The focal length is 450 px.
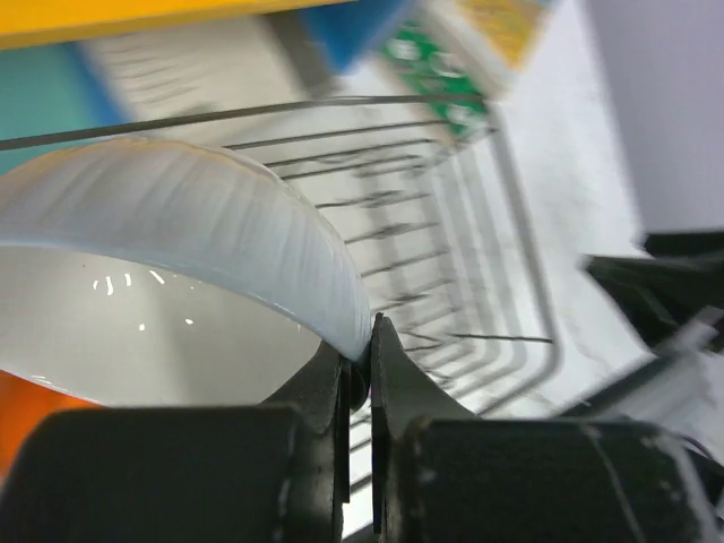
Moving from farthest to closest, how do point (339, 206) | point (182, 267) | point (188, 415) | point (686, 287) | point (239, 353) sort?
point (339, 206)
point (686, 287)
point (239, 353)
point (182, 267)
point (188, 415)

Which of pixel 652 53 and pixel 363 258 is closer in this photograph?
pixel 363 258

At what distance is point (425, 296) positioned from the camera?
1.525 feet

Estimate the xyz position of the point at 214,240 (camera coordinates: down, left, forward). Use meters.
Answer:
(-0.006, 0.029, 0.084)

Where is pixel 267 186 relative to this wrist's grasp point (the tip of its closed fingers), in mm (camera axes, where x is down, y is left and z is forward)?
(-39, 22, -44)

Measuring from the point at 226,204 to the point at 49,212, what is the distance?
3.2 centimetres

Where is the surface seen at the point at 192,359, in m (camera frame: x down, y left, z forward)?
(0.034, 0.070, 0.176)

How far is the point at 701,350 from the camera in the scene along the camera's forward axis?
0.280 meters

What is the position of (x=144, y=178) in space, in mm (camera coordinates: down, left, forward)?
(-19, 45, 88)

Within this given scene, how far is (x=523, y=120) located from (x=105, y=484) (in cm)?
60.6

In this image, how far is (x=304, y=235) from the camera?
10.3cm

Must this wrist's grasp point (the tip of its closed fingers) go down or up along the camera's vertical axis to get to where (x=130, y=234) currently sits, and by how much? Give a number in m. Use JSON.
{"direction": "up", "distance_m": 0.025}

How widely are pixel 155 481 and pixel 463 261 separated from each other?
1.564ft

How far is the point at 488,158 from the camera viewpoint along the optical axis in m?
0.524

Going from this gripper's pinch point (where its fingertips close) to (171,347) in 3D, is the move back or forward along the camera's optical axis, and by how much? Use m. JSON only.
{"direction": "forward", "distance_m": 0.028}

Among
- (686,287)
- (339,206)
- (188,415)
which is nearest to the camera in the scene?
(188,415)

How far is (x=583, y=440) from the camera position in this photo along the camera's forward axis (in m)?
0.032

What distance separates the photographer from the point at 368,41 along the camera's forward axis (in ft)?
1.293

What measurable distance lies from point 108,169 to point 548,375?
54.1 cm

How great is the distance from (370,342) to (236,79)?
328 mm

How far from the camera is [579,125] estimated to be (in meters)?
0.608

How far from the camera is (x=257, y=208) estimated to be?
0.314 ft

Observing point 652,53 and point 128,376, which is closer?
point 128,376

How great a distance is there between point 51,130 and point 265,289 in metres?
0.327

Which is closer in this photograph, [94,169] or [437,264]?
[94,169]

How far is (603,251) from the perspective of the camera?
60.5 centimetres

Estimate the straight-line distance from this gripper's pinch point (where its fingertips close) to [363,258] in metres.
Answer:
0.288
